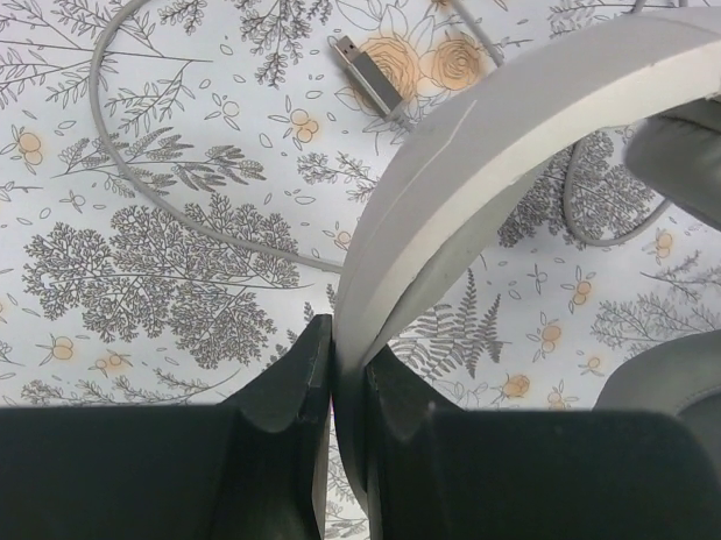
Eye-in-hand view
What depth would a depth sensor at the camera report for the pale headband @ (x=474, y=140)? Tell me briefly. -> 9.1 centimeters.
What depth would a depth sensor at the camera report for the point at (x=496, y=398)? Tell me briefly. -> 31.9 centimeters.
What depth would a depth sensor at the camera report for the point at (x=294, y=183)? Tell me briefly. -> 25.9 centimeters.
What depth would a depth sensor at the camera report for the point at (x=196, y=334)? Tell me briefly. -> 27.5 centimeters.
